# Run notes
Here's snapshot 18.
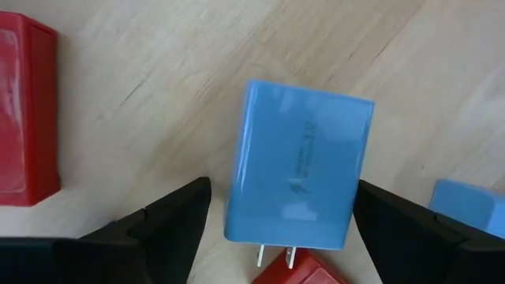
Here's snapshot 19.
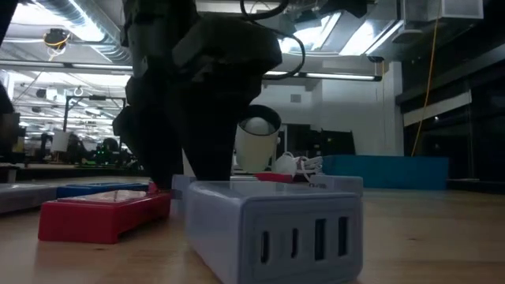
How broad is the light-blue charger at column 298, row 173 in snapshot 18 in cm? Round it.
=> Approx. 4 cm
